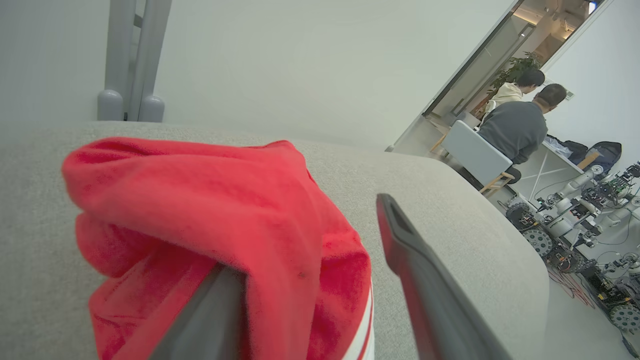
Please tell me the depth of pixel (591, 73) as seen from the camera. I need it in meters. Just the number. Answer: 2.654
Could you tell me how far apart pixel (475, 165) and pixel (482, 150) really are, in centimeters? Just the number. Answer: 14.8
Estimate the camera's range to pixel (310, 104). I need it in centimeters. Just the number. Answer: 73.7
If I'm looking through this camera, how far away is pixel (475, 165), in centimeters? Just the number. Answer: 219.3
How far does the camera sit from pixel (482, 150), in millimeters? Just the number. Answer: 2119
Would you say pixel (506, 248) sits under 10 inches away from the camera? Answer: no
